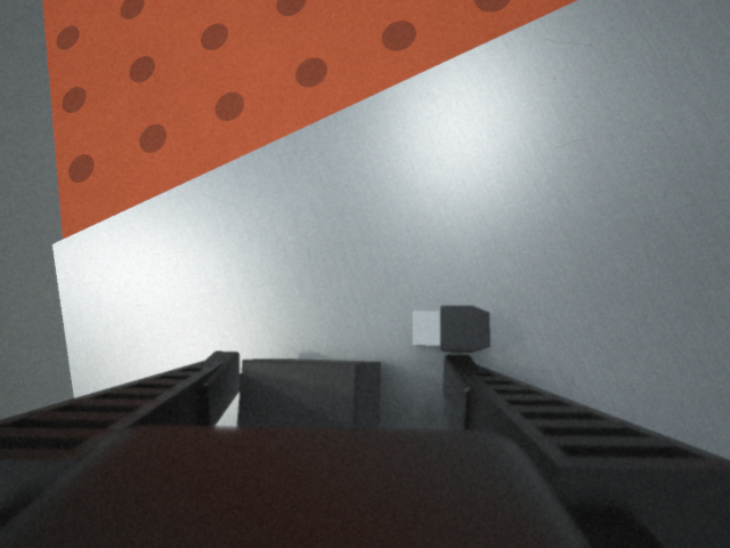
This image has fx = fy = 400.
1. What is the true 3D distance from the plug at (453,328) to the block at (309,393)?
A) 0.117 m
B) 0.242 m
C) 0.057 m
D) 0.028 m
C
2. From the viewpoint of this shot, is the plug at (453,328) under 0.089 m away?
A) No
B) Yes
A
3. Work out how far the point at (680,75) is from the camera's viewpoint.
A) 0.086 m
B) 0.046 m
C) 0.024 m
D) 0.163 m
D
4. Work out how far the block at (309,393) is from the camera's viewpoint.
A) 0.128 m
B) 0.269 m
C) 0.562 m
A
5. Estimate how far from the lens the point at (99,55) is.
A) 0.238 m
B) 0.378 m
C) 0.094 m
D) 0.149 m
A
6. Depth estimate for the point at (51,338), please.
A) 1.033 m
B) 2.140 m
C) 1.487 m
A
